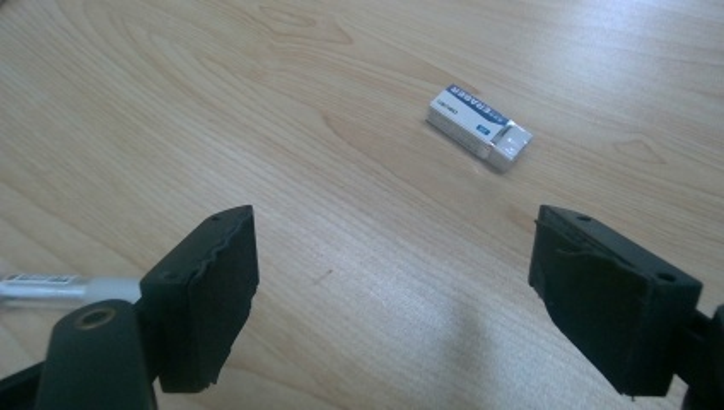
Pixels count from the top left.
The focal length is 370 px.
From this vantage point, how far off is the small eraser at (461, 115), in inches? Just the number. 6.2
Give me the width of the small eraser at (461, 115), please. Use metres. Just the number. 0.019
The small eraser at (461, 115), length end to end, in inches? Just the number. 1.7
